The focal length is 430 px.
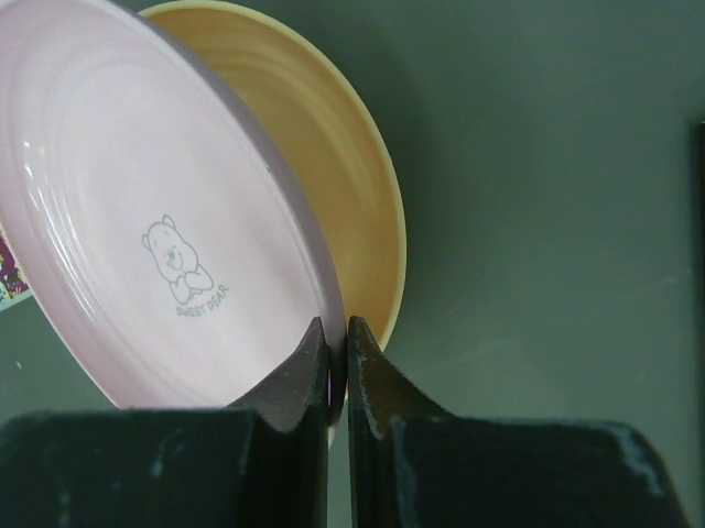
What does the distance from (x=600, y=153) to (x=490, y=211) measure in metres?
0.04

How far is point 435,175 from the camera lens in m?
0.18

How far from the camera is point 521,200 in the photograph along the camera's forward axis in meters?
0.17

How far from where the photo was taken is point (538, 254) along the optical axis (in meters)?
0.17

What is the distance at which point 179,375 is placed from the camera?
0.21 meters

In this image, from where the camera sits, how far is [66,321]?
21.9 cm

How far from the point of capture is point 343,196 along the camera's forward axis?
19.1 cm

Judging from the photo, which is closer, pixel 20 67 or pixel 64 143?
pixel 20 67

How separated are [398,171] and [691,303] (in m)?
0.12

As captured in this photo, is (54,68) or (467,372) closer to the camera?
(54,68)

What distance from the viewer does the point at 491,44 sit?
0.16 metres

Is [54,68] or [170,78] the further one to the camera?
[54,68]

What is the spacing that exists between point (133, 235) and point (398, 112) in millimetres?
126

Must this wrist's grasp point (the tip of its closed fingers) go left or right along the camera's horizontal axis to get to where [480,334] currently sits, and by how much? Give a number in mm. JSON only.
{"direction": "right", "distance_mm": 60}

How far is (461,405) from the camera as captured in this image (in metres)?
0.20

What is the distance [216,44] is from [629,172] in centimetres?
17.0

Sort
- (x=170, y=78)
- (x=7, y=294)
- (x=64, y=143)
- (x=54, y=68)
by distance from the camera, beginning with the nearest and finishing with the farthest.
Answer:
(x=170, y=78) → (x=54, y=68) → (x=64, y=143) → (x=7, y=294)

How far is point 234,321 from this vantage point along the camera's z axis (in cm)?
18.0

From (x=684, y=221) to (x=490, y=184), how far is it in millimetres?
68

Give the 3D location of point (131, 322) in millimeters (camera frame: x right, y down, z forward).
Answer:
(-111, 28, 215)

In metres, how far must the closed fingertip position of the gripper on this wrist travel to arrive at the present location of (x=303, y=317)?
0.01

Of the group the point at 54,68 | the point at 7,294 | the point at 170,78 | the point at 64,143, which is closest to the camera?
the point at 170,78

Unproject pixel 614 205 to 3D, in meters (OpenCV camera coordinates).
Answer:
(0.097, -0.023, 0.158)

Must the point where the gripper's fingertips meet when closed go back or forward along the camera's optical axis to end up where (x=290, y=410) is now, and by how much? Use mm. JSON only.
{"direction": "back", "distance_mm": 76}

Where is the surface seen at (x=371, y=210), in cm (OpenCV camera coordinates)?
(0.8, -2.4, 18.5)

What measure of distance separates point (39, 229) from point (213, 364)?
10.7 cm

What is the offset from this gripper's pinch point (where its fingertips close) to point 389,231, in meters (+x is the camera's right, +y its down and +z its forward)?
(0.019, -0.035, 0.033)
